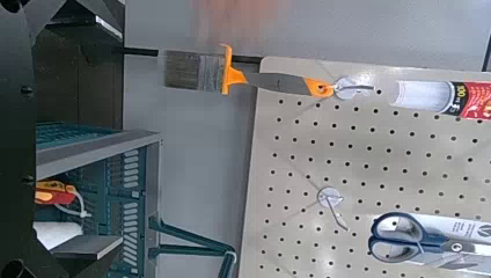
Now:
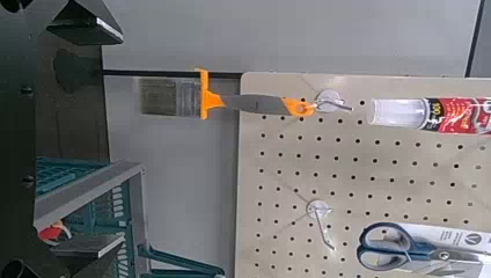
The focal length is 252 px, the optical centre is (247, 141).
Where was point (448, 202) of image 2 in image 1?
[461, 196]
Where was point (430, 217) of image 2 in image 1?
[441, 210]
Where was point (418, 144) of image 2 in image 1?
[433, 136]
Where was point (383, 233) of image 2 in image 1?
[394, 224]
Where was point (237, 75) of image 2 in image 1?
[257, 60]
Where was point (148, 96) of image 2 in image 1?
[173, 69]
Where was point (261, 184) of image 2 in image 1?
[273, 169]
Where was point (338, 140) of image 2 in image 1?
[353, 128]
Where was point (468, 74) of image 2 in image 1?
[484, 69]
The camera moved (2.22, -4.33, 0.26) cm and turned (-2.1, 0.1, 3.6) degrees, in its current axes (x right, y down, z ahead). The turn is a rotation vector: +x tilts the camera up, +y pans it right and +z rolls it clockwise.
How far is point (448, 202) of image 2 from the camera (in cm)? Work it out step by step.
Same point in image 1: (461, 196)
Lens distortion: small
Corrected for the turn = (461, 196) rotated by (2.1, -0.1, -3.6) degrees = (462, 173)
Shift in y = 173 − 202 = -29 px
Pixels from centre = 173 − 141 = 32 px
Depth = (focal length × move down − pixels from centre × move ahead) / shift = (252 × (-4.33) − 32 × 0.26) / (-29) = (-1091.16 − 8.32) / (-29) = -1099.48 / (-29) = 37.9 cm
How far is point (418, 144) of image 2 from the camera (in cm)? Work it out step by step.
Same point in image 1: (433, 136)
Lens distortion: small
Corrected for the turn = (433, 136) rotated by (2.1, -0.1, -3.6) degrees = (432, 115)
Shift in y = 115 − 144 = -29 px
Pixels from centre = 115 − 141 = -26 px
Depth = (focal length × move down − pixels from centre × move ahead) / shift = (252 × (-4.33) − (-26) × 0.26) / (-29) = (-1091.16 − (-6.76)) / (-29) = -1084.4 / (-29) = 37.4 cm
